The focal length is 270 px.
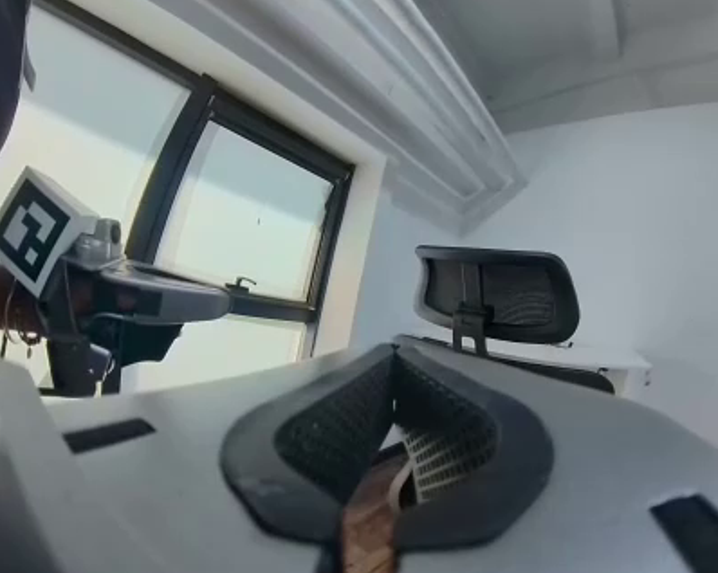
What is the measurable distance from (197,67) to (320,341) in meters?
1.439

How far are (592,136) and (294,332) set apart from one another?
2391 millimetres

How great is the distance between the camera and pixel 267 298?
54.38 inches

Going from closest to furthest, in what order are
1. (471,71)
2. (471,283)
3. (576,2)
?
(471,283)
(576,2)
(471,71)

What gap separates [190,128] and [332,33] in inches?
28.43

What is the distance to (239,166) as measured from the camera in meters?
1.196

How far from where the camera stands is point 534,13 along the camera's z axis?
112.6cm

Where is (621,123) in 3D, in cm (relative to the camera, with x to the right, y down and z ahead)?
(183.8, -105.0, 114.5)

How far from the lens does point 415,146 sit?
1519mm

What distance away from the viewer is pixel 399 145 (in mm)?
1453

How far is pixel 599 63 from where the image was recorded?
1.233 meters

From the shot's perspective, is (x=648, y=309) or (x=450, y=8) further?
(x=450, y=8)

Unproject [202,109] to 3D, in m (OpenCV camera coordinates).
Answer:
(-0.705, -0.714, 0.951)

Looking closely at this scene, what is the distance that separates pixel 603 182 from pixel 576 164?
0.244 metres

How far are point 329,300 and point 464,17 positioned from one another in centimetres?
236.3

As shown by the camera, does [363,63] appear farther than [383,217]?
No

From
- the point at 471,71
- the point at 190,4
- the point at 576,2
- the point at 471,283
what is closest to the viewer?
the point at 471,283

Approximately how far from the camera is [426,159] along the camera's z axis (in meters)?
1.627

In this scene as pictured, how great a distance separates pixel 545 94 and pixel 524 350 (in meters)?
2.107

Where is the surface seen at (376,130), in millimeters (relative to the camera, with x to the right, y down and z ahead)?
(75, -828, 1297)

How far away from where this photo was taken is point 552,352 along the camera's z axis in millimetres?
1332

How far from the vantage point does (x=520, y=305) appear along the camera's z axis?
0.440m

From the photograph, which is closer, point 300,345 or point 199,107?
point 199,107
